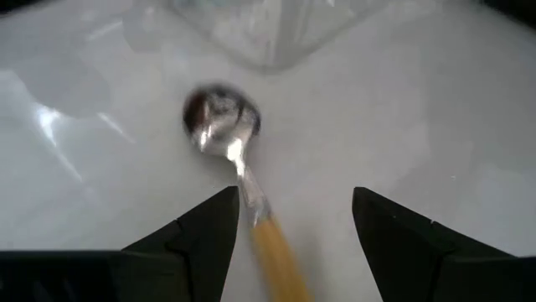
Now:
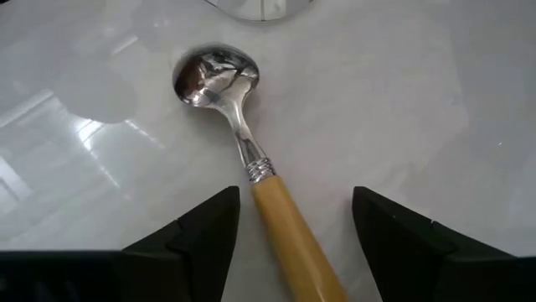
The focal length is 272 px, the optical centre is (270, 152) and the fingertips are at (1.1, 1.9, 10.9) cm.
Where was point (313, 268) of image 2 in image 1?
out of view
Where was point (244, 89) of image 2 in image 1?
[247, 133]
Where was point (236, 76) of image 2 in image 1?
[238, 119]
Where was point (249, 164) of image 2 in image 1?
[250, 203]
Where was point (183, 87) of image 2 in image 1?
[192, 124]
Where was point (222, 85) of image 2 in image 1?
[226, 128]
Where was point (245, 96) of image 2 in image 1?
[248, 141]
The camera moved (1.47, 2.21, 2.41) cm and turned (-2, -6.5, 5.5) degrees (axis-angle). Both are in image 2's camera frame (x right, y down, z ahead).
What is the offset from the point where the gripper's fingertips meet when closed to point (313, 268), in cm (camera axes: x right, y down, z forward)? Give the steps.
Match in image 1: out of view, so can't triangulate
Depth ≈ 9.3 cm
Right of the camera = (x − centre x) × depth ÷ focal length = (313 − 270) × 9.3 ÷ 272 = 1.5 cm
Down from the camera = (y − centre y) × depth ÷ focal length = (268 − 152) × 9.3 ÷ 272 = 4.0 cm
Offset = (right, down, depth) − fingertips = (1.5, 4.0, 9.3) − (1.1, 1.9, 10.9) = (0.4, 2.1, -1.6) cm
Would closing now pinch that exact spot? maybe
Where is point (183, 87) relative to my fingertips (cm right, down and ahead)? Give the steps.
Match in image 1: (192, 124)
Lens distortion: small
Corrected for the turn = (192, 124) rotated by (2, 6.5, -5.5) degrees = (222, 121)
Shift in x = 222 − 183 = 39 px
Pixels from centre = 222 − 270 = -48 px
Depth = (focal length × move right − pixels from centre × move ahead) ÷ shift = (272 × 1.47 − (-48) × 2.41) ÷ 39 = (399.84 − (-115.68)) ÷ 39 = 515.52 ÷ 39 = 13.2 cm
Right of the camera = (x − centre x) × depth ÷ focal length = (183 − 270) × 13.2 ÷ 272 = -4.2 cm
Down from the camera = (y − centre y) × depth ÷ focal length = (87 − 152) × 13.2 ÷ 272 = -3.2 cm
Offset = (right, down, depth) − fingertips = (-4.2, -3.2, 13.2) − (1.1, 1.9, 10.9) = (-5.3, -5.1, 2.3) cm
Would closing now pinch that exact spot? no
